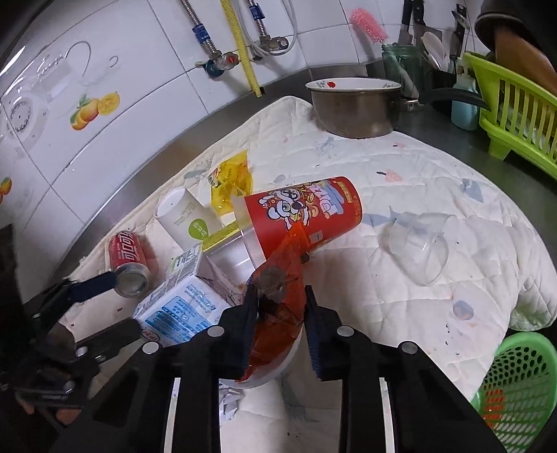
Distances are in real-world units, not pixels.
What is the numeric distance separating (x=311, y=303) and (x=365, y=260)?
122 mm

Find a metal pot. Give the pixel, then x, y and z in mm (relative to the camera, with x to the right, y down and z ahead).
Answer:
[355, 103], at (126, -201, 297)

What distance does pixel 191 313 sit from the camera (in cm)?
15.7

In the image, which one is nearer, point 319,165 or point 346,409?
point 346,409

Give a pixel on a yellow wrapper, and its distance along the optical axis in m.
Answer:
[233,181], 0.310 m

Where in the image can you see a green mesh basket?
(517, 385)

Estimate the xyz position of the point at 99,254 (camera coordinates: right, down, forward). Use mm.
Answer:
(-319, 44, 285)

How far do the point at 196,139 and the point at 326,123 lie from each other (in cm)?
24.9

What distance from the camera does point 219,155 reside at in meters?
0.402

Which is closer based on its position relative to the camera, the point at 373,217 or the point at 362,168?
the point at 373,217

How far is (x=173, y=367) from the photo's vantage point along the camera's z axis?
0.061 m

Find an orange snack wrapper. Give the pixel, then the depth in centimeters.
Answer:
(278, 279), 12.3 centimeters

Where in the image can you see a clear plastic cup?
(419, 244)

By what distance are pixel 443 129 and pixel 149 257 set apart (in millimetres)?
608

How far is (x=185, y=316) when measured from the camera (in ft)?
0.516

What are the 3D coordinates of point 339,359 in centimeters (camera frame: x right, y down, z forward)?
(2.2, 4.8, 6.6)

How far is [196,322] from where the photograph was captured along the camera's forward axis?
16.0cm

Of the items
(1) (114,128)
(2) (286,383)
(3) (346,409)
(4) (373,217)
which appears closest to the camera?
(3) (346,409)

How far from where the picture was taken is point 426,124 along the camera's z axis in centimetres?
34.0

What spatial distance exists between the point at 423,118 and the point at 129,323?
0.581 meters

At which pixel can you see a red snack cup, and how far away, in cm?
(306,212), 18.6 cm

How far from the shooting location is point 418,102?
0.268 meters

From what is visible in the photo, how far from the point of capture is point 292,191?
19.6 cm
